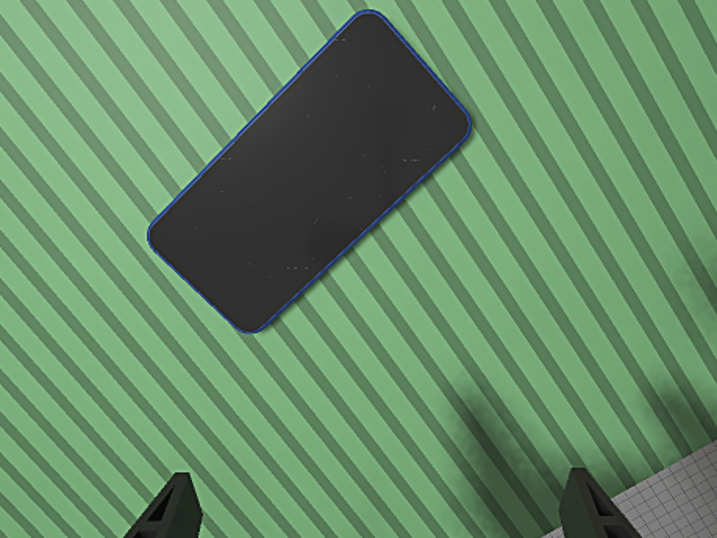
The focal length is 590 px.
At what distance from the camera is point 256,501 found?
0.343 metres

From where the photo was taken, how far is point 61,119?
294 mm

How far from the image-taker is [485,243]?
29.9cm

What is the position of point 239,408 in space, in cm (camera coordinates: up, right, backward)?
(-7.8, -6.6, -32.9)

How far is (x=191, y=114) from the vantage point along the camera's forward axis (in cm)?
29.0

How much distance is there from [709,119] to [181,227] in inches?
10.43

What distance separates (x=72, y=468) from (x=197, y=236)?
0.530 feet

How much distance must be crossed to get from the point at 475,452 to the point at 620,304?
0.376ft

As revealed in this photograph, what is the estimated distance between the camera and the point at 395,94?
275mm

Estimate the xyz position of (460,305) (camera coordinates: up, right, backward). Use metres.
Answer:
(-0.020, 0.054, -0.308)

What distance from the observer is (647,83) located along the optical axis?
0.905 ft

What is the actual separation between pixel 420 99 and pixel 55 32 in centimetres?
17.6

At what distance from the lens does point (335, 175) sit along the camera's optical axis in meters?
0.286

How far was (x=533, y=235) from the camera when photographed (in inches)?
11.68

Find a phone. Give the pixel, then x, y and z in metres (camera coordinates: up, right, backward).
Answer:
(311, 174), at (0.046, -0.023, -0.286)
